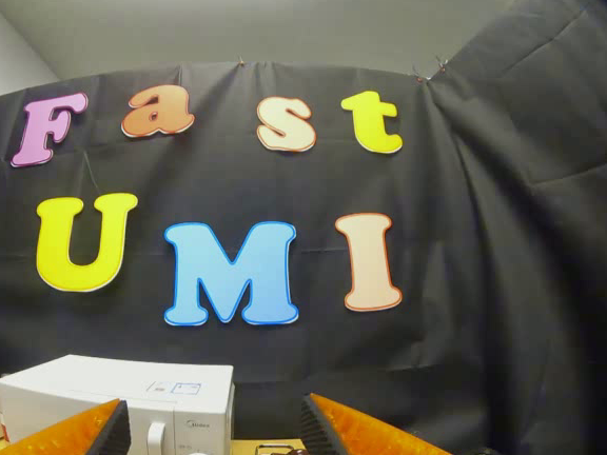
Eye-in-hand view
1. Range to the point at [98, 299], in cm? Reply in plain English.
The range from the camera to the point at [98, 299] is 74.5 centimetres.
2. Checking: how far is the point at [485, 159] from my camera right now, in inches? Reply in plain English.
The distance from the camera to the point at [485, 159] is 35.8 inches.
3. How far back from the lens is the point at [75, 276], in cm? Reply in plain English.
The point at [75, 276] appears at a camera distance of 74.2 centimetres.
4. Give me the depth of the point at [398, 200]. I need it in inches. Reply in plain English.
The point at [398, 200] is at a depth of 39.5 inches.
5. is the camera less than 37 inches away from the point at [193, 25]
no
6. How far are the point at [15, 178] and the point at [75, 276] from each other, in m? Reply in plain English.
The vector from the point at [15, 178] to the point at [75, 276] has a length of 0.463 metres.
